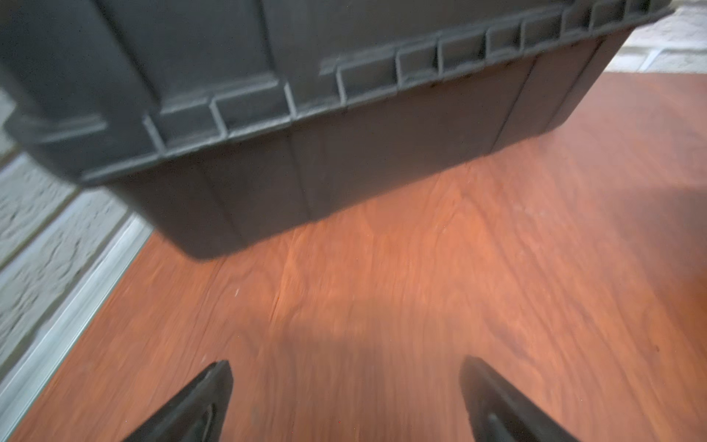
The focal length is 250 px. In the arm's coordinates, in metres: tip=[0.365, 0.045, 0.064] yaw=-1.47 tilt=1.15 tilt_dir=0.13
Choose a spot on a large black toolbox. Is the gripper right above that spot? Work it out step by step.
Large black toolbox: at (136, 83)
Spot straight below the gripper: (354, 390)
Offset right in the image ≈ -0.075 m
Offset up in the image ≈ 0.075 m
Image right, in the arm's axes = (cos(yaw), sin(yaw)) = (cos(-1.47), sin(-1.47)) = (0.101, -0.995)
Image up, in the arm's axes = (-sin(yaw), cos(yaw)) = (0.995, 0.101)
Move = offset right × image right + offset up × image up = -0.075 × (0.101, -0.995) + 0.075 × (0.995, 0.101) = (0.067, 0.082) m
Goal = tip + move = (0.365, 0.045) + (0.067, 0.082) = (0.432, 0.127) m
Distance to move = √(0.067² + 0.082²) = 0.106 m
Lined up (within 0.02 m)? 0.106 ≥ 0.02, so no
